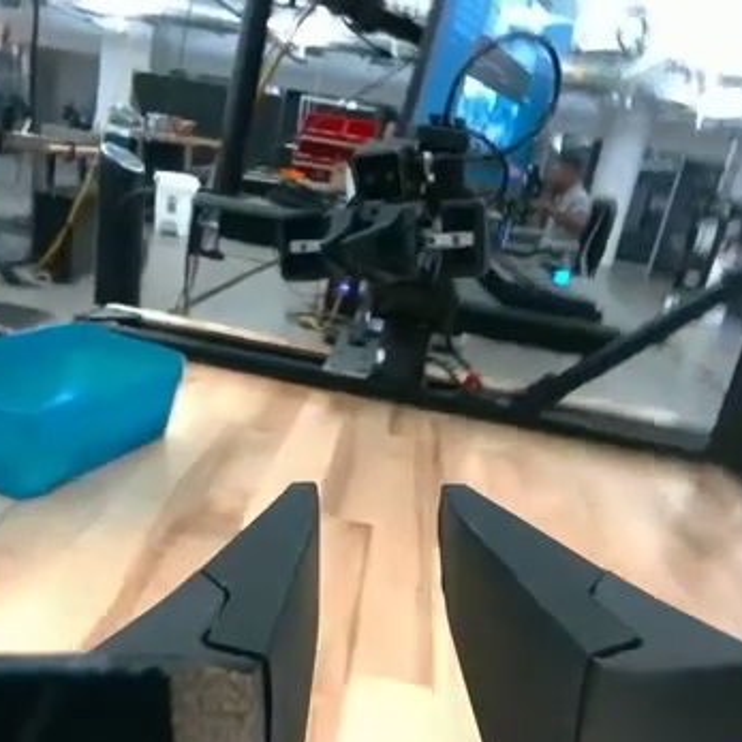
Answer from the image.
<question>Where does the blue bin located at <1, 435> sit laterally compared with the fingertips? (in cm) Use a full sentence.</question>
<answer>Centering the tool tip on the blue bin located at <1, 435> calls for a sideways translation of 21.4 cm to the left.</answer>
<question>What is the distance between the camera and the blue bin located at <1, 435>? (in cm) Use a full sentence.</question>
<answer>The range from the camera to the blue bin located at <1, 435> is 44.1 cm.</answer>
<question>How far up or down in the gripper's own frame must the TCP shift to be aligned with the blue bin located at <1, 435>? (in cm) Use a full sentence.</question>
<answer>The TCP, moving up or down in gripper coordinates to center on the blue bin located at <1, 435>, needs to go 12.1 cm down.</answer>
